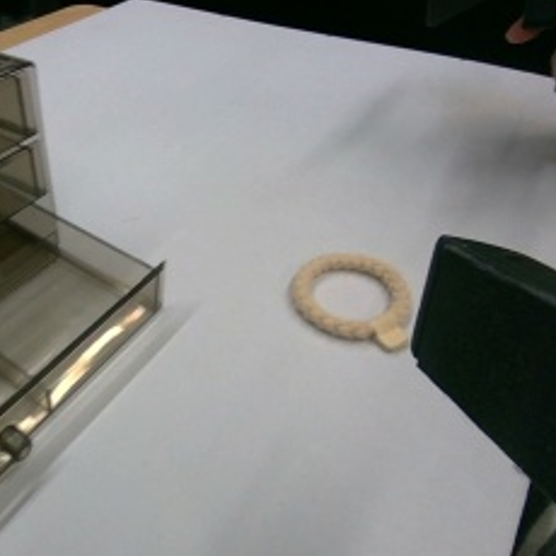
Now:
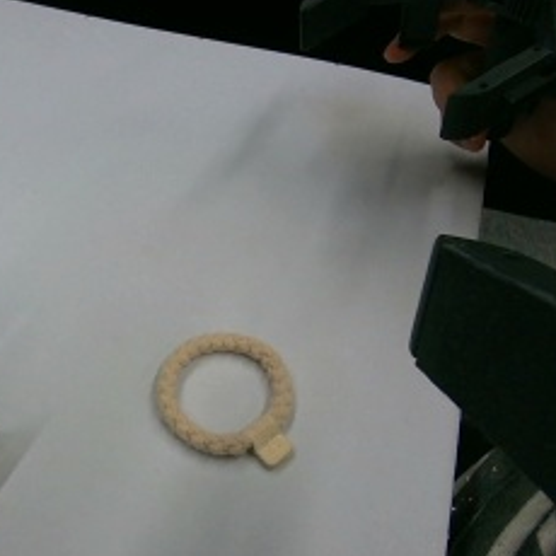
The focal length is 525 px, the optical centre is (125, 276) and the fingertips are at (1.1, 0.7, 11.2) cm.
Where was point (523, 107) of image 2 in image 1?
out of view
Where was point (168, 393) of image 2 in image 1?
[303, 290]
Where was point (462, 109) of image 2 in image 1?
out of view
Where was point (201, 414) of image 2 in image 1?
[331, 307]
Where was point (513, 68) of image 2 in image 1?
out of view
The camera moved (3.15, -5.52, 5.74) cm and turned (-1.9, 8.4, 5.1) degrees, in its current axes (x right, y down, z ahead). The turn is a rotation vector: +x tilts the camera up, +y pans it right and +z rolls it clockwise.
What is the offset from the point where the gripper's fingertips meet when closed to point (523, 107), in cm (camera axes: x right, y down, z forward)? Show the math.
In image 1: out of view, so can't triangulate
Estimated depth ≈ 20.9 cm
Right of the camera ≈ 16.0 cm
Down from the camera ≈ -6.8 cm
From the fingertips = (right, down, depth) − fingertips = (16.0, -6.8, 20.9) − (1.1, 0.7, 11.2) = (14.9, -7.5, 9.7) cm
Is that point where the fingertips would close? no
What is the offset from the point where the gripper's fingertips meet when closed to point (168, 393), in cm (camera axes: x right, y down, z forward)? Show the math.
In image 1: (303, 290)
Lens distortion: small
Without the rotation = (303, 290) rotated by (1.9, -8.4, -5.1) degrees = (221, 260)
Parallax in y = 260 − 393 = -133 px
Pixels from centre = 260 − 276 = -16 px
Depth = (focal length × move down − pixels from centre × move ahead) / parallax = (525 × (-5.52) − (-16) × 5.74) / (-133) = (-2898 − (-91.84)) / (-133) = -2806.16 / (-133) = 21.1 cm
Right of the camera = (x − centre x) × depth / focal length = (168 − 125) × 21.1 / 525 = 1.7 cm
Down from the camera = (y − centre y) × depth / focal length = (393 − 276) × 21.1 / 525 = 4.7 cm
From the fingertips = (right, down, depth) − fingertips = (1.7, 4.7, 21.1) − (1.1, 0.7, 11.2) = (0.6, 4.0, 9.9) cm
Is that point where the fingertips would close? no
